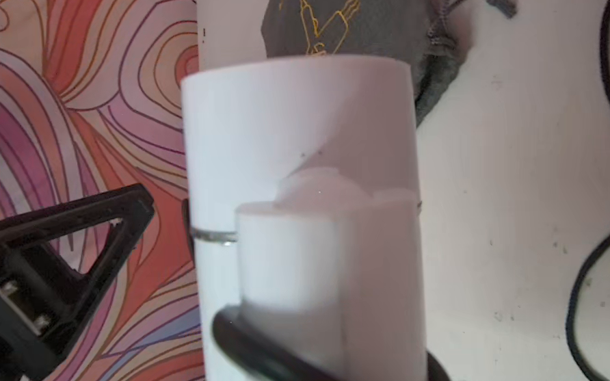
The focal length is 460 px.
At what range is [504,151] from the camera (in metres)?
0.232

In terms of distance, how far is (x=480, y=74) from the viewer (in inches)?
9.63

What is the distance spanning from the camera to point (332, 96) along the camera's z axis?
72 mm

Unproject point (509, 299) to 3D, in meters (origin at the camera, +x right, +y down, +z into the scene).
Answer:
(0.108, 0.053, 0.234)

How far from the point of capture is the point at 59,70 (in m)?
0.738

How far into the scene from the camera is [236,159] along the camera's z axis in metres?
0.078

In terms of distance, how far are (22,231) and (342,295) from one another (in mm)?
222

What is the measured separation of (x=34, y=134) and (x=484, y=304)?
68.7 centimetres

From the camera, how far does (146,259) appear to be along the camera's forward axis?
2.461 ft

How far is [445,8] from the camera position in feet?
0.839

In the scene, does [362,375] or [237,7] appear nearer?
[362,375]

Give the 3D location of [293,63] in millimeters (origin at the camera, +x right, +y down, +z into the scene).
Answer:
(-2, -19, 71)

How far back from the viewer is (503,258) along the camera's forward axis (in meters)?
0.236

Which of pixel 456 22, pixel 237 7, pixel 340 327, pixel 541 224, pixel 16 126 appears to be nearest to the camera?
pixel 340 327

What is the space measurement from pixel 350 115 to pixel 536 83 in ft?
0.590

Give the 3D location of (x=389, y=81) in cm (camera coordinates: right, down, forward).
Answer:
(1.4, -1.7, 7.5)

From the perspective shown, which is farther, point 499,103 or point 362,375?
point 499,103

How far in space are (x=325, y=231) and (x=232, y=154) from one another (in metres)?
0.021

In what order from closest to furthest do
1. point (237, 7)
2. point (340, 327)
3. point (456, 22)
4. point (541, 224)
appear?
point (340, 327)
point (541, 224)
point (456, 22)
point (237, 7)

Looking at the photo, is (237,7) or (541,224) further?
(237,7)

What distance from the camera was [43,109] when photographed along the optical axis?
723 mm

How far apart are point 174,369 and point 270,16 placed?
524 millimetres

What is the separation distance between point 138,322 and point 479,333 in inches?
23.57
